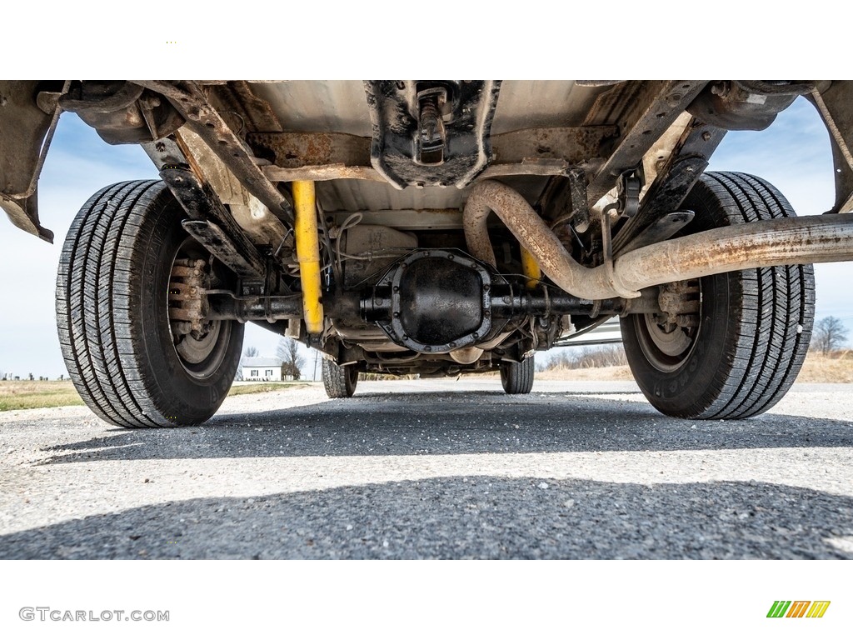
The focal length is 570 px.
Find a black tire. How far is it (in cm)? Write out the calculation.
Pixel: (727, 320)
Edge pixels: (702, 417), (765, 182)
Size in pixels = √((765 - 702)² + (417 - 182)²) = 243 px
Actual size ≈ 65.6 cm
Depth = focal length · actual size / size in pixels = 570 · 65.6 / 243 = 153.9 cm
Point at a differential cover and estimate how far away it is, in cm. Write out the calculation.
Pixel: (438, 301)
Edge pixels: (391, 338), (485, 268)
Size in pixels = √((485 - 391)² + (338 - 268)²) = 117 px
Actual size ≈ 34.2 cm
Depth = focal length · actual size / size in pixels = 570 · 34.2 / 117 = 166.6 cm
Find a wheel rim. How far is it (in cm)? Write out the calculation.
Pixel: (206, 335)
Edge pixels: (180, 245), (206, 378)
Size in pixels = √((206 - 180)² + (378 - 245)²) = 136 px
Actual size ≈ 40.3 cm
Depth = focal length · actual size / size in pixels = 570 · 40.3 / 136 = 168.9 cm
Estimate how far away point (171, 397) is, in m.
1.514
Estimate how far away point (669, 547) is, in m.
0.675
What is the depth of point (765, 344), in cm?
148.1
